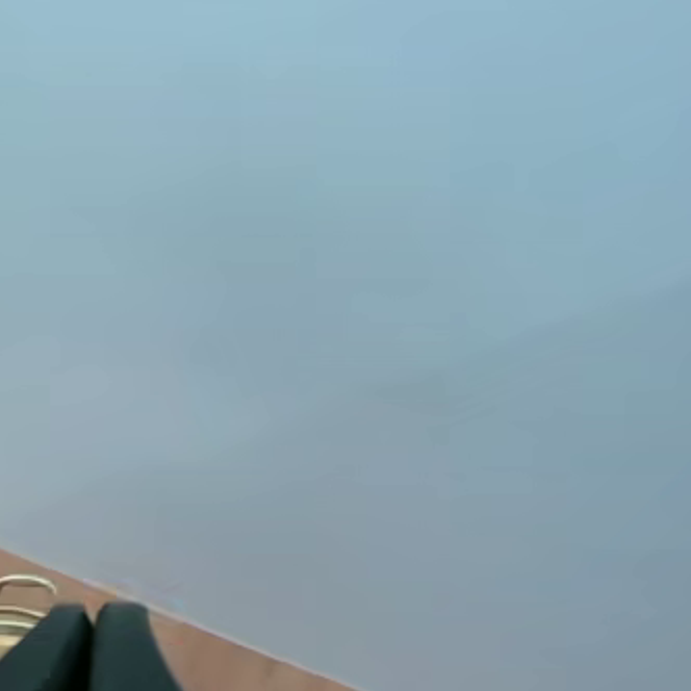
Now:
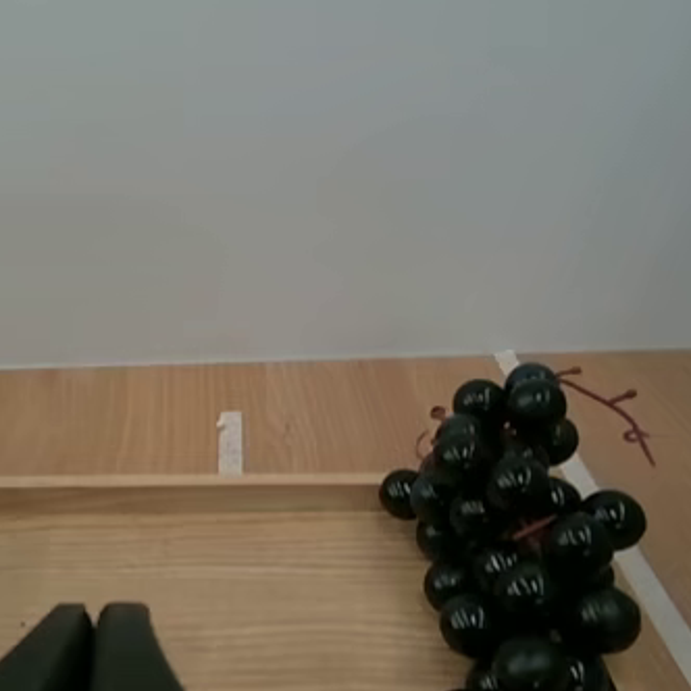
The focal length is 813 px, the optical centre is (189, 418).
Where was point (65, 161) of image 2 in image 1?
[337, 541]
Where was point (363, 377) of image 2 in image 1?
out of view
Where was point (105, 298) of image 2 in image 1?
[331, 632]
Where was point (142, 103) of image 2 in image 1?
[410, 531]
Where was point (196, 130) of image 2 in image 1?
[445, 562]
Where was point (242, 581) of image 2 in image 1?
out of view
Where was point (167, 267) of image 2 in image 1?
[387, 633]
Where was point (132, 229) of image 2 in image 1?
[370, 600]
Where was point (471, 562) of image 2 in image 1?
out of view
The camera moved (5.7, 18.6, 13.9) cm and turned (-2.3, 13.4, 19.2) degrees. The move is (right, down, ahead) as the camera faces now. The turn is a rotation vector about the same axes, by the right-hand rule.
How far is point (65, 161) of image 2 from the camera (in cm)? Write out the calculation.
In image 1: (337, 541)
Lens distortion: small
Corrected for the turn = (337, 541) rotated by (2.3, -13.4, -19.2) degrees = (174, 483)
Shift in y = 483 - 161 = 322 px
Pixels from centre = 483 - 418 = 65 px
Depth = (focal length × move down - pixels from centre × move ahead) / shift = (813 × 18.6 - 65 × 13.9) / 322 = (15121.8 - 903.5) / 322 = 14218.3 / 322 = 44.2 cm
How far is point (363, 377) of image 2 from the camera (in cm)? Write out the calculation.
In image 1: out of view, so can't triangulate
Estimated depth ≈ 47.1 cm
